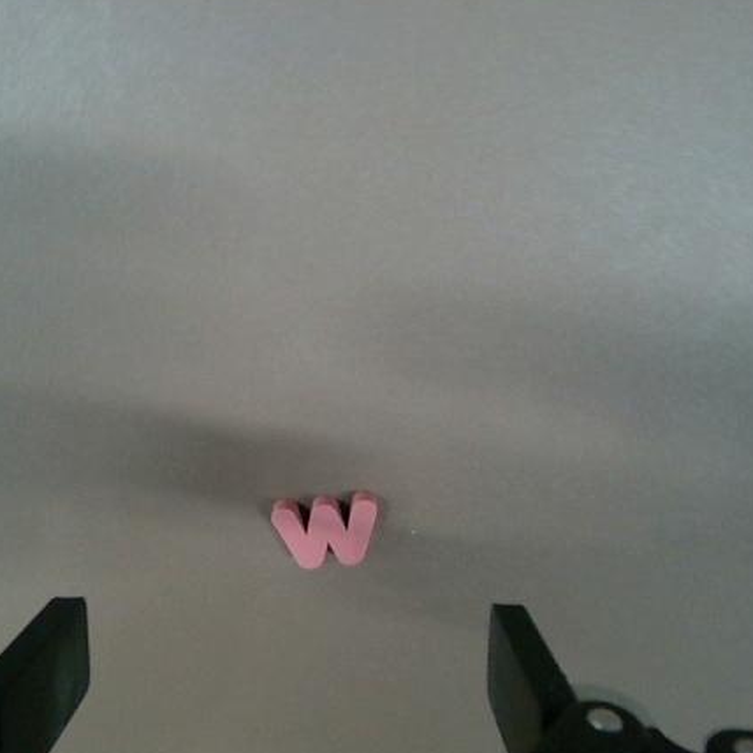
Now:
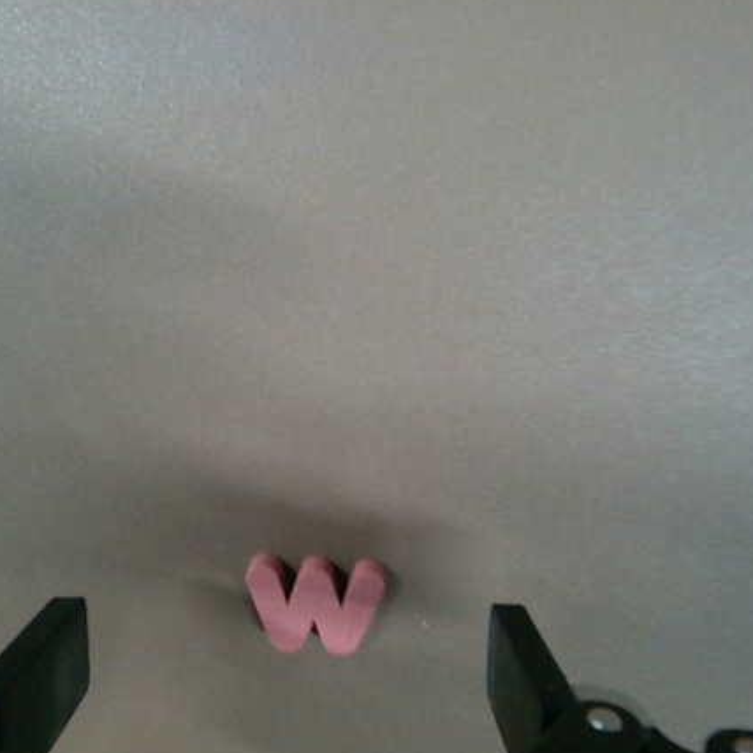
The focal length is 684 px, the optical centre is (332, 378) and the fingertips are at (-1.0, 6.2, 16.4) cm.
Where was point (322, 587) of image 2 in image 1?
[331, 519]
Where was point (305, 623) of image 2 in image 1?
[321, 546]
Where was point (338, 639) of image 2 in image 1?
[350, 554]
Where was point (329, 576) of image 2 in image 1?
[336, 510]
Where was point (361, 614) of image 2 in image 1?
[365, 533]
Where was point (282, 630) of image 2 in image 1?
[303, 553]
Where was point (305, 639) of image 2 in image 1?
[323, 557]
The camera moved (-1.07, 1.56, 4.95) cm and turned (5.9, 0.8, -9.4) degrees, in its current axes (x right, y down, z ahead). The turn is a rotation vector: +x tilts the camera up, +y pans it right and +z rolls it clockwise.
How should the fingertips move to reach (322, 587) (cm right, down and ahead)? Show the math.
In image 1: (331, 519)
Lens distortion: small
With the camera's turn undone = (331, 519) rotated by (-5.9, -0.8, 9.4) degrees = (292, 591)
Shift in x = 292 - 322 = -30 px
Pixels from centre = 292 - 332 = -40 px
Depth = (focal length * move right - pixels from centre * move ahead) / shift = (684 * (-1.07) - (-40) * 4.95) / (-30) = (-731.88 - (-198)) / (-30) = -533.88 / (-30) = 17.8 cm
Right of the camera = (x - centre x) * depth / focal length = (322 - 332) * 17.8 / 684 = -0.3 cm
Down from the camera = (y - centre y) * depth / focal length = (587 - 378) * 17.8 / 684 = 5.4 cm
Offset = (right, down, depth) - fingertips = (-0.3, 5.4, 17.8) - (-1.0, 6.2, 16.4) = (0.7, -0.8, 1.4) cm
Between the fingers? maybe
